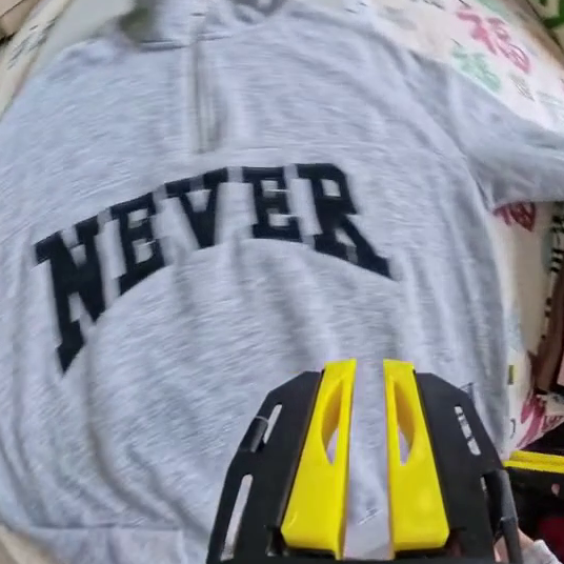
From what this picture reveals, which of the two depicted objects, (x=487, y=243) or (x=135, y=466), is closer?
(x=135, y=466)

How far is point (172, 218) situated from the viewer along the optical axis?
0.771 feet

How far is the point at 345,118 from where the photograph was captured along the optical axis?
0.884 feet

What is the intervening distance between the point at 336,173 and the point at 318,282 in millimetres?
101

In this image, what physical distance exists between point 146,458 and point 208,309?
0.420 feet

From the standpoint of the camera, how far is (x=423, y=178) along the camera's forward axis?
0.899ft

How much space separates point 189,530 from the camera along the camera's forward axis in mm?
193

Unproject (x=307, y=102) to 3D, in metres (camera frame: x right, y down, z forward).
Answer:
(0.014, -0.172, 0.265)

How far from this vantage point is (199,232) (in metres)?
0.236

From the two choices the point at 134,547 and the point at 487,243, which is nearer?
the point at 134,547

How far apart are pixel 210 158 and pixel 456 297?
0.262 m

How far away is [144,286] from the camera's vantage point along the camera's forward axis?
22.6 centimetres

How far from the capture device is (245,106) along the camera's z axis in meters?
0.253

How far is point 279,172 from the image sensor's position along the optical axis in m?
0.251

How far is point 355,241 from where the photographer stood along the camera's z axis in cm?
25.2

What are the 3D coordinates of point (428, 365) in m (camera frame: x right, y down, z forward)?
(0.139, 0.077, 0.248)

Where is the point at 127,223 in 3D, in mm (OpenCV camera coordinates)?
(-124, -51, 229)

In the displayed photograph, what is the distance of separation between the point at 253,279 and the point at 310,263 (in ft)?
0.156

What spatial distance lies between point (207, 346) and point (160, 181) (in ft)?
0.452

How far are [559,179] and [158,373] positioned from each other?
0.452 metres
